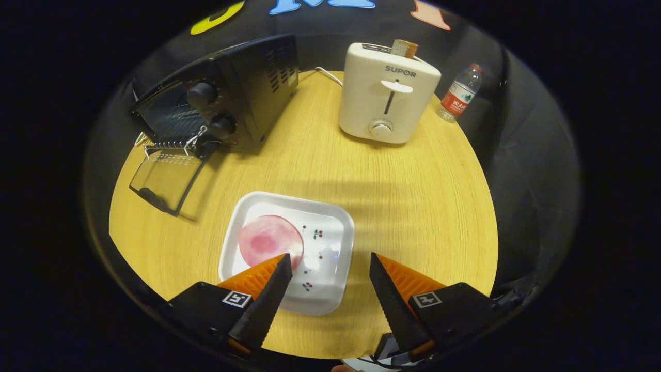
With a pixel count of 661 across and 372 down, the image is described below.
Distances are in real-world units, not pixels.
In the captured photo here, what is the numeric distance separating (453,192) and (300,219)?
24.6cm

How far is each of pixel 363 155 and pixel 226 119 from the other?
0.211m

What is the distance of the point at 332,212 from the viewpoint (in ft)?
0.650

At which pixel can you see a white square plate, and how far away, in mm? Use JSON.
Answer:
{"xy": [330, 232], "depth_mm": 190}

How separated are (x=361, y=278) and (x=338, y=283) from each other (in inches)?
1.09

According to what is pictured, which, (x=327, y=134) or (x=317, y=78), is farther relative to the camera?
(x=317, y=78)

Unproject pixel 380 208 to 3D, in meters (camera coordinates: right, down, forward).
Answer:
(0.059, 0.030, 0.210)

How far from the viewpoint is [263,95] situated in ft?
0.628

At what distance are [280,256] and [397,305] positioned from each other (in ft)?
0.365

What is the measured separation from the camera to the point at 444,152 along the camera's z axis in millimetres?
276

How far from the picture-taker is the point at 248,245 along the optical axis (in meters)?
0.171

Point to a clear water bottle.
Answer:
(459, 93)

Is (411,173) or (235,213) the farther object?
(411,173)

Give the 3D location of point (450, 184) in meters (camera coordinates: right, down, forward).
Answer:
(0.198, -0.009, 0.237)

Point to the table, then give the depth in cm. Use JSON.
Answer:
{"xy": [413, 181], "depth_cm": 23.5}

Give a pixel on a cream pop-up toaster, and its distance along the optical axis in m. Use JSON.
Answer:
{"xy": [386, 93], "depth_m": 0.178}

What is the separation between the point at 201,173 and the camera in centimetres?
22.2

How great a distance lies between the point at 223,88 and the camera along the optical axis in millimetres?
119

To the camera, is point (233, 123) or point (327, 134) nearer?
point (233, 123)

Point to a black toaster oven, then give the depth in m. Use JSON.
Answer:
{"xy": [232, 90], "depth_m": 0.129}

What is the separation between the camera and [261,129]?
0.740ft

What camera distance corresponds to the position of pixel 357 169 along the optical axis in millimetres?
238
